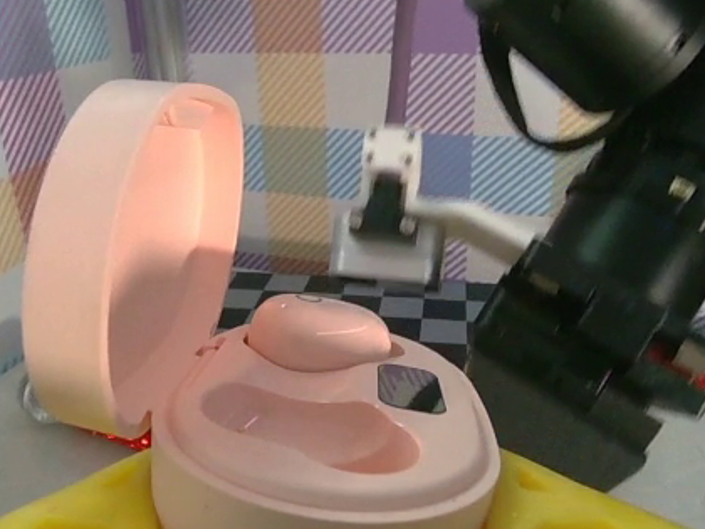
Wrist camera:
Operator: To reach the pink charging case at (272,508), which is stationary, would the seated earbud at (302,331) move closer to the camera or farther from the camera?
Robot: closer
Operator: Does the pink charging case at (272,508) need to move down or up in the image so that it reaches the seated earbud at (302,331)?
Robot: up
